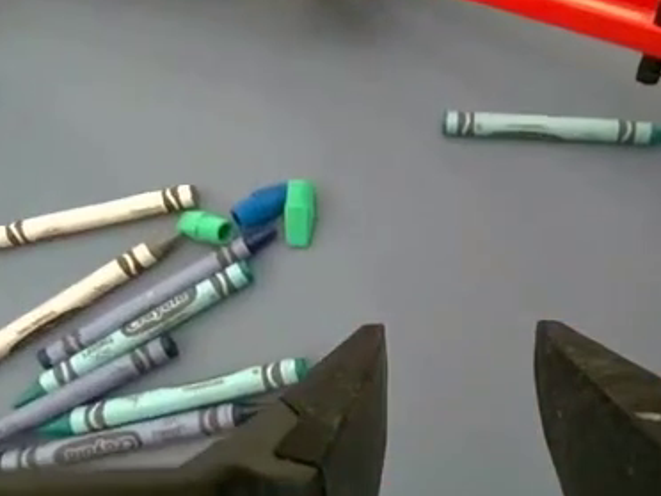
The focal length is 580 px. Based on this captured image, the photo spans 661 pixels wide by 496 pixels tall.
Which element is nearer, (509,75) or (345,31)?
(509,75)

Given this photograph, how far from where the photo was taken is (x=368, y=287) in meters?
0.207

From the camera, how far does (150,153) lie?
24.4cm

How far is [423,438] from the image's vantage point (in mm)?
184

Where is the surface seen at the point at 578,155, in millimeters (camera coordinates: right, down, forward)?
(95, -36, 212)

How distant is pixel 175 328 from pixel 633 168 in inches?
7.05

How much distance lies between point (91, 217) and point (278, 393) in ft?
0.326

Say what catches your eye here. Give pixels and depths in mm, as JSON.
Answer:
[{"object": "teal crayon", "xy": [558, 128], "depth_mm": 212}]

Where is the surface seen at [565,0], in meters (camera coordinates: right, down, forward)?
(0.078, -0.082, 0.183)

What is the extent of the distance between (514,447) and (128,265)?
0.149m

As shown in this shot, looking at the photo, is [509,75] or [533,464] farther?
[509,75]

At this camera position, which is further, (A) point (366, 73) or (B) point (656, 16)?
(A) point (366, 73)

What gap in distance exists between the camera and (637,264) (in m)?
0.193

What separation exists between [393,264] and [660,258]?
9.5 centimetres

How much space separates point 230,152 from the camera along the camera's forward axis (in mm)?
238

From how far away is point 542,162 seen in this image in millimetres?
213

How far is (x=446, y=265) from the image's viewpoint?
20.5 cm

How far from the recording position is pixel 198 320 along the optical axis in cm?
21.3
